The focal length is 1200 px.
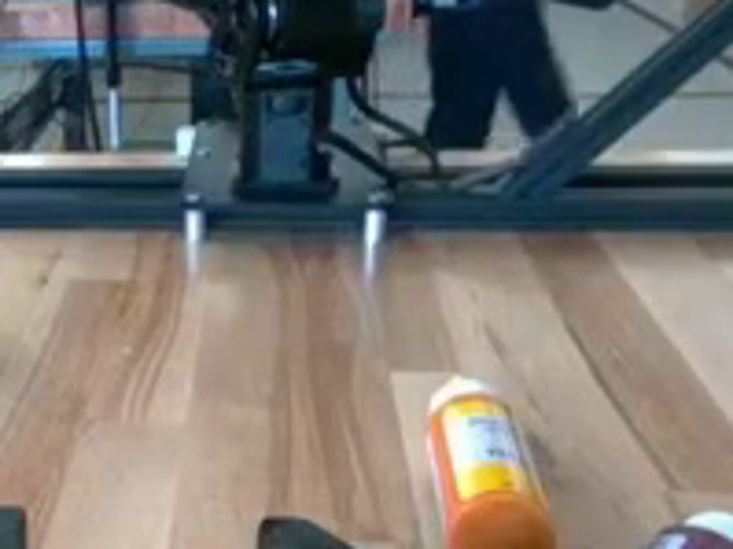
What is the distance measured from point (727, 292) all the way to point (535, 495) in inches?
11.24

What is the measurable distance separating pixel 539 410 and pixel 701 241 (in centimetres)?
25.8

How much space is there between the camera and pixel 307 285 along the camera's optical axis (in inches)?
25.31

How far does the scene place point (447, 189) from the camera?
0.747 m

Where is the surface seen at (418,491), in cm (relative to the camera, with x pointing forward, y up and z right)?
(44.6, -7.9, 1.7)

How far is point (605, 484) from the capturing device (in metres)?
0.456

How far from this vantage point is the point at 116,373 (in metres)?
0.528

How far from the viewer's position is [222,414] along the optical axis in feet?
1.628

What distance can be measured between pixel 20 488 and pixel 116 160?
1.291ft

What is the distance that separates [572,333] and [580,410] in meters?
0.086

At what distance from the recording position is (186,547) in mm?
402

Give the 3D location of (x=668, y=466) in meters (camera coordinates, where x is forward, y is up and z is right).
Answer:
(0.475, -0.072, 0.106)

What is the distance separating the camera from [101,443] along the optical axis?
1.531 ft

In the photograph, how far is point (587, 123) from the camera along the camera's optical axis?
740 millimetres

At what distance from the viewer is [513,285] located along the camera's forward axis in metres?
0.653

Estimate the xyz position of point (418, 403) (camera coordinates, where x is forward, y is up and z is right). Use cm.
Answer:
(51.1, -5.4, 1.9)
